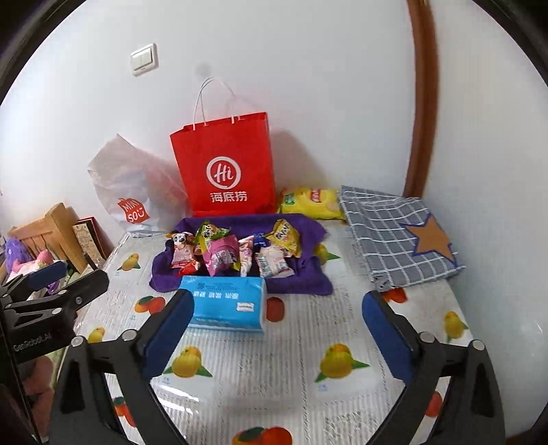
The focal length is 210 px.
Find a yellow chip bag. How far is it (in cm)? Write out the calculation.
Location: (284, 237)
Edge pixels: (279, 248), (296, 230)
Span in the image = √((296 − 279)² + (248 − 230)²) = 25 px
Actual span ≈ 5.2 cm
Depth = focal length × actual span / span in the image = 210 × 5.2 / 25 = 43.7 cm
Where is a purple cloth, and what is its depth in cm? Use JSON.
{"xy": [309, 278], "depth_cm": 37.0}
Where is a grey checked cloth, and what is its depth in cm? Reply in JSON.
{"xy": [375, 215], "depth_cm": 52.6}
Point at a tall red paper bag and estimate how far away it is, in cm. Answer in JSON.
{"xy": [223, 156], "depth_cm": 44.3}
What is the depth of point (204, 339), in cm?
31.8
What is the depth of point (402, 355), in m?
0.065
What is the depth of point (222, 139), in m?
0.415
